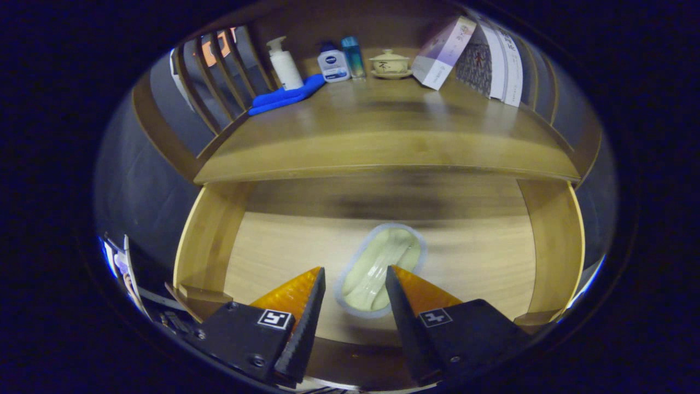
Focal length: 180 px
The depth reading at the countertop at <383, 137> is one hundred forty-seven millimetres.
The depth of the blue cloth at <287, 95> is two hundred fifty-three millimetres.
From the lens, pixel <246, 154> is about one hundred eighty-two millimetres away.
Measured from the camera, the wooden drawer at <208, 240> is one hundred eighty-seven millimetres away.
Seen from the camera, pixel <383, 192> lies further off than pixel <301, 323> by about one hundred ninety millimetres.
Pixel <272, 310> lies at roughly seventy-two millimetres from the camera.
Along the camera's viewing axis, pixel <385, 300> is one hundred sixty-three millimetres out.
